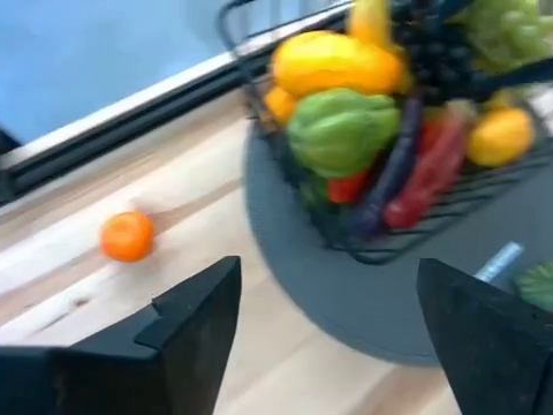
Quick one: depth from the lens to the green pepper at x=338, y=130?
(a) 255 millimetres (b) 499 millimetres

a

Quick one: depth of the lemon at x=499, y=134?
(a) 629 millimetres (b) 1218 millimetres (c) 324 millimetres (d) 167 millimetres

c

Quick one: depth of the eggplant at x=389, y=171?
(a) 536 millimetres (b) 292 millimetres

b

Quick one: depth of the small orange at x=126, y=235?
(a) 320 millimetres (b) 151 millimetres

a

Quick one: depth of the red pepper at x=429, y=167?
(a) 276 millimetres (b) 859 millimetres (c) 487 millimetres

a

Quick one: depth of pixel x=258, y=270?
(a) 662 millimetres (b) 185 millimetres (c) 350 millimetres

c

